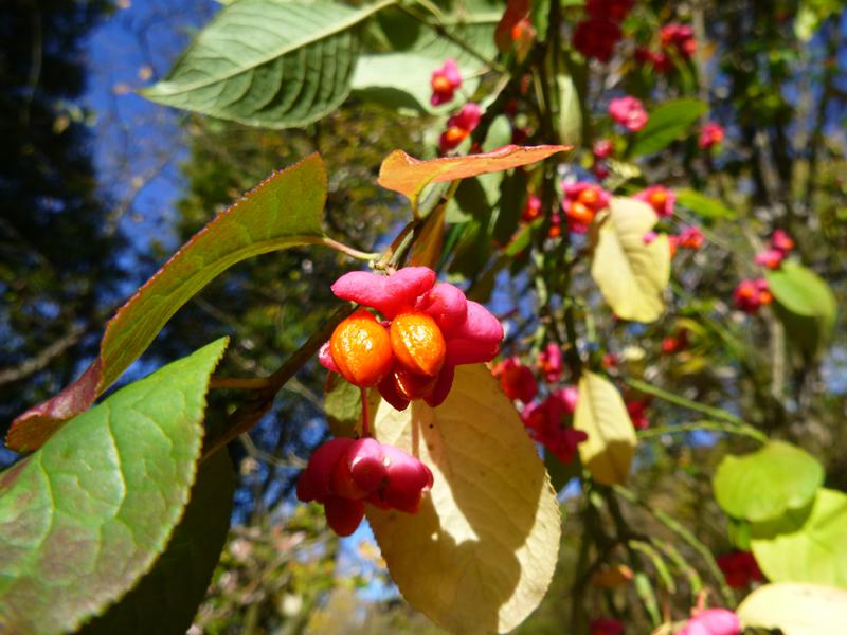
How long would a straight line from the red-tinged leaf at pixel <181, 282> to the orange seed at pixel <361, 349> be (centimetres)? 2.1
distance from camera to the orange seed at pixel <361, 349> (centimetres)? 10.4
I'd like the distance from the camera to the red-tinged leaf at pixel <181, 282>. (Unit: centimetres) 10.6
